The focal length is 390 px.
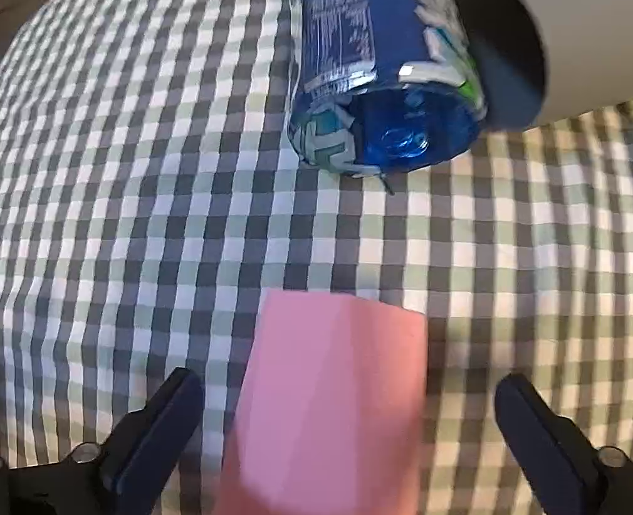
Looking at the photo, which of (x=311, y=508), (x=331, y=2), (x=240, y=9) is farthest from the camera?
(x=240, y=9)

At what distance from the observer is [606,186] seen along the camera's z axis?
0.150 m

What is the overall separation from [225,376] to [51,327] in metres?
0.101

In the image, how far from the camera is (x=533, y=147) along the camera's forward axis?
0.158 m

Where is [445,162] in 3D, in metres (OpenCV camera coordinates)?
(0.056, -0.042, 0.160)

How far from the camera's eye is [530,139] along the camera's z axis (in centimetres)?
15.9

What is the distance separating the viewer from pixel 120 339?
157 millimetres

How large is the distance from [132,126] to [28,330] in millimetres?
122

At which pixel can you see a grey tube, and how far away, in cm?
(570, 45), 10.1 cm

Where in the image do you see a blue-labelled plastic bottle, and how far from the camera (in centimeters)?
(381, 51), 9.8 centimeters

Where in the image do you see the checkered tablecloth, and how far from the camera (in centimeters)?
[162, 195], 17.0 centimeters

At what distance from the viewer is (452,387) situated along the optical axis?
14.0 cm

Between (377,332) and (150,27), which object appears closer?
(377,332)

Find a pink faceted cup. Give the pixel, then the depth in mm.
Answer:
[328, 453], 90 mm

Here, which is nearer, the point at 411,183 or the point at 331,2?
the point at 331,2

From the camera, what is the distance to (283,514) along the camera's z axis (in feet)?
0.279

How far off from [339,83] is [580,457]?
0.367 feet

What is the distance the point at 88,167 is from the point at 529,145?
22.5 cm

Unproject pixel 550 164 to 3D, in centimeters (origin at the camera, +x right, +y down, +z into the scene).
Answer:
(11.0, -4.5, 15.5)

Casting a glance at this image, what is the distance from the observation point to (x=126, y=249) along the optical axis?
16.6 cm

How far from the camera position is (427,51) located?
0.318 ft
